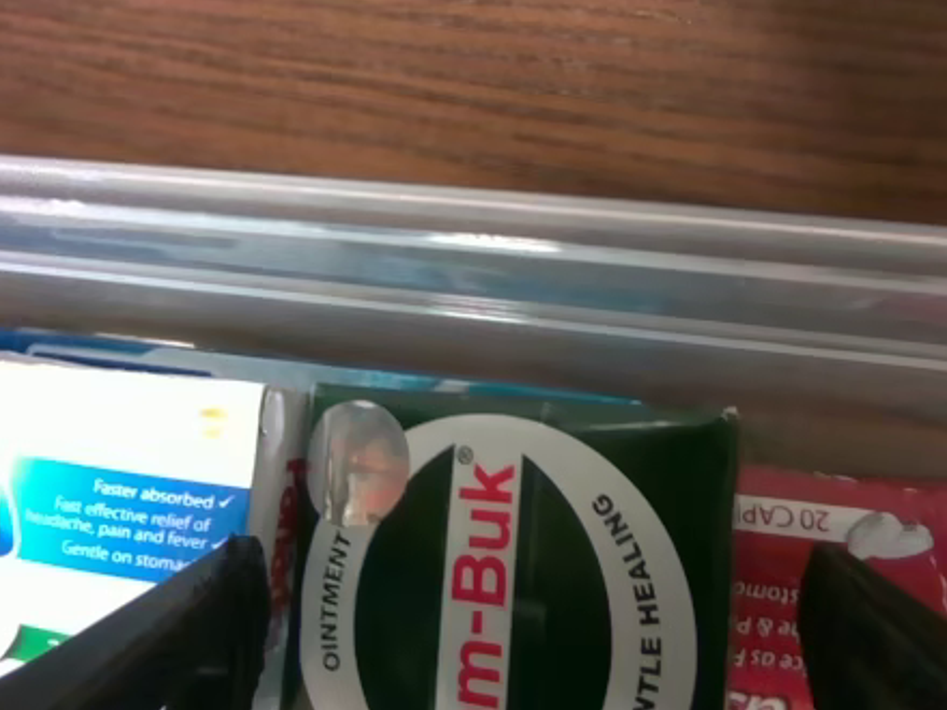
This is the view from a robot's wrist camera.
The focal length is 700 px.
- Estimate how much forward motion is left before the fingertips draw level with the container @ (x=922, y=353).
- ~62 millimetres
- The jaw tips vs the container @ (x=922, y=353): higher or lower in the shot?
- lower
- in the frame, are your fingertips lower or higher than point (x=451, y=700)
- higher
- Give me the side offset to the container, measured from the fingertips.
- right 83 millimetres
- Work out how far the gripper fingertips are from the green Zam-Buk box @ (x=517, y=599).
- ~7 millimetres
